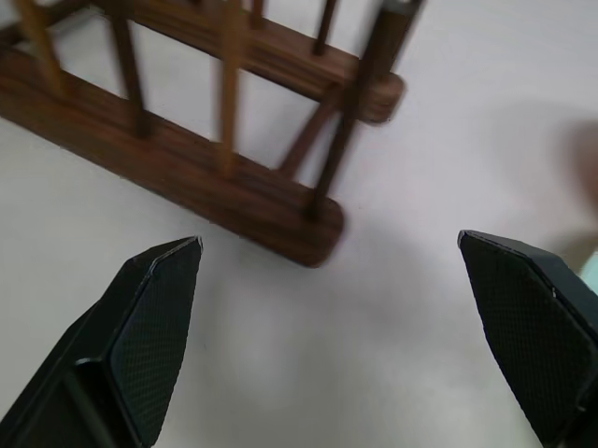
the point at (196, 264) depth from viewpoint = 9.9 cm
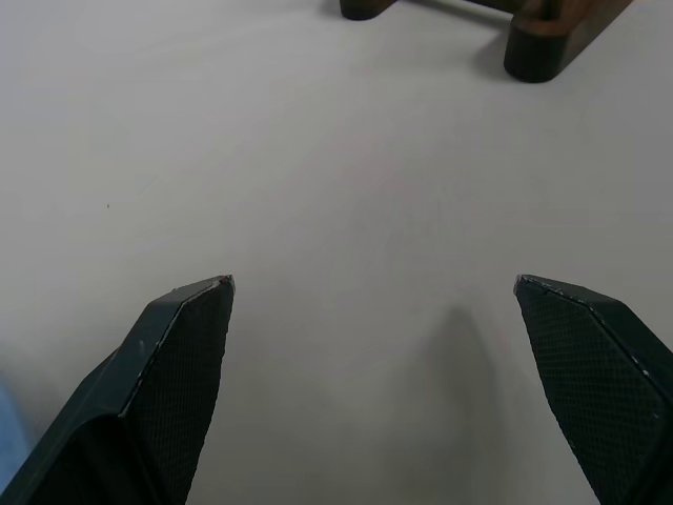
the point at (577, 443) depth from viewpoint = 7.6 cm
